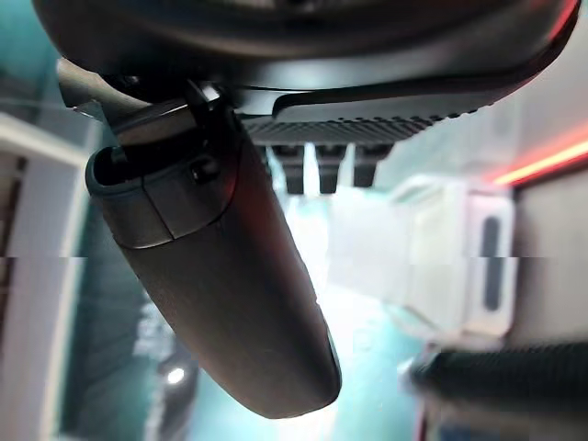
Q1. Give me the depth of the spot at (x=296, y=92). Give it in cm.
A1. 6.4 centimetres

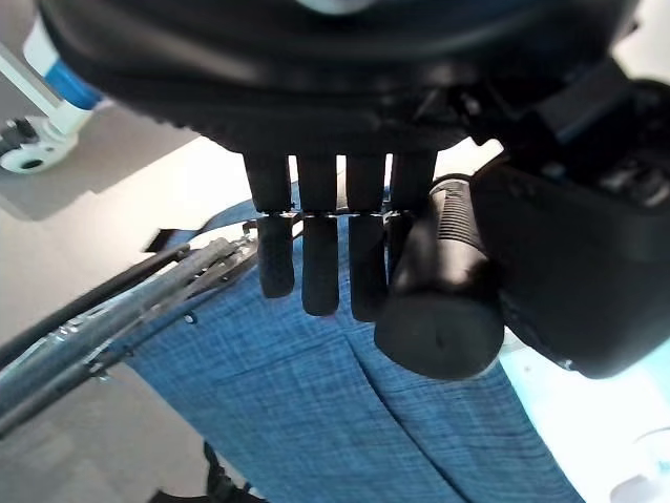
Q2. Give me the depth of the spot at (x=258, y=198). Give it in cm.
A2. 12.4 centimetres

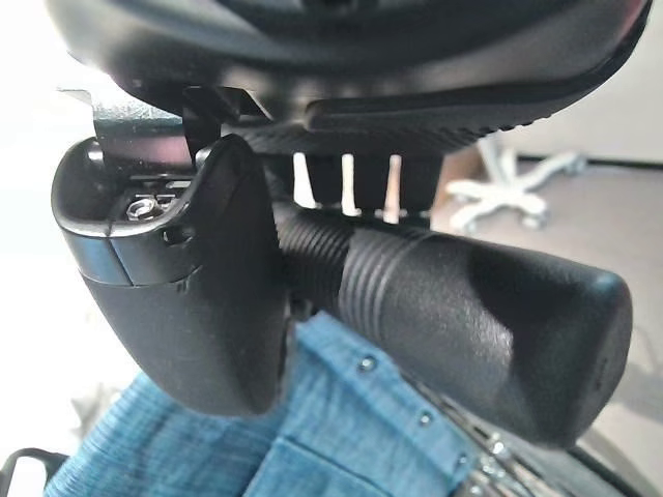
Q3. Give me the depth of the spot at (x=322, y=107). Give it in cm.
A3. 6.3 centimetres

